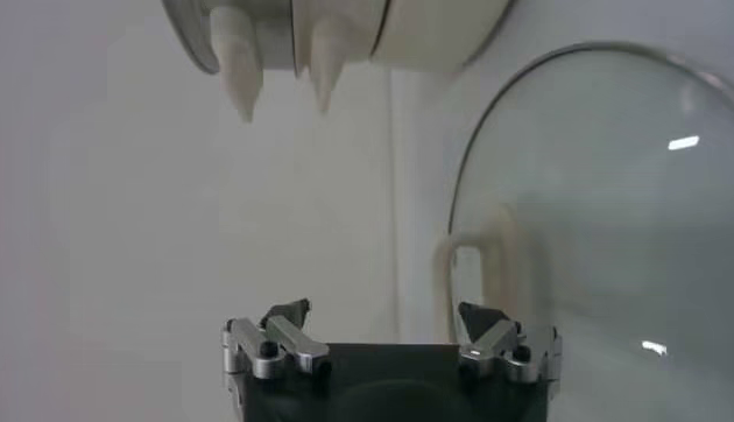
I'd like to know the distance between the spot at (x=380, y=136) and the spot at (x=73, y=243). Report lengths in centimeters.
47.0 cm
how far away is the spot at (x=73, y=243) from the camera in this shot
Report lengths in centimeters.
54.5 cm
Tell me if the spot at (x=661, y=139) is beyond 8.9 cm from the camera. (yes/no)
Yes
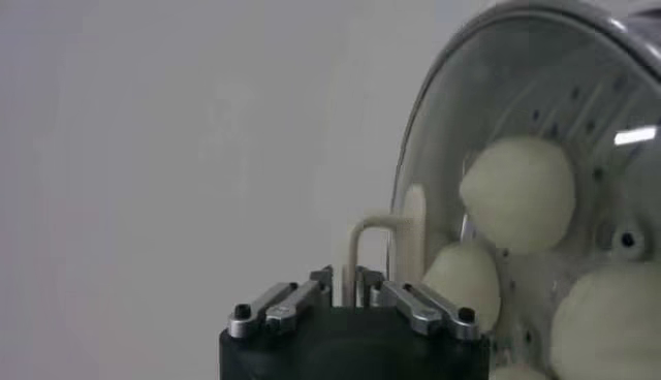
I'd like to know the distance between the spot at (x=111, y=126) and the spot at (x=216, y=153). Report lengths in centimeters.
15.5 cm
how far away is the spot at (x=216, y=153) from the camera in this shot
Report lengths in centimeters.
50.6 cm
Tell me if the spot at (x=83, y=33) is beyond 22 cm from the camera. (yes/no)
Yes
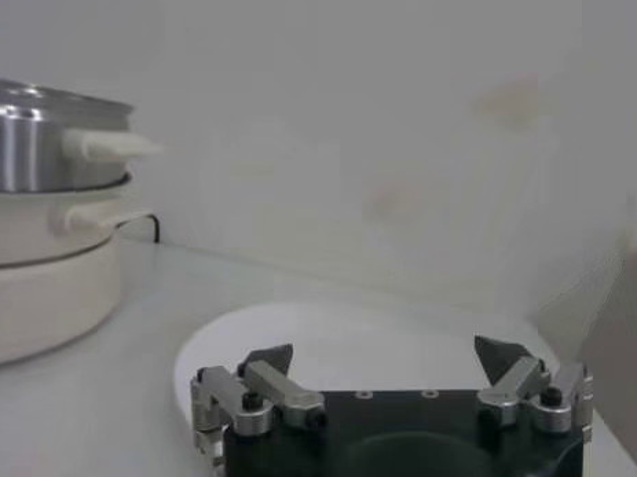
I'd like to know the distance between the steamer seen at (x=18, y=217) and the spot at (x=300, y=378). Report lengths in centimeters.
26.4 cm
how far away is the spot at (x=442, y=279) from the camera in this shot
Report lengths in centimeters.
70.9 cm
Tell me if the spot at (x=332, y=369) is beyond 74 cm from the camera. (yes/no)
No
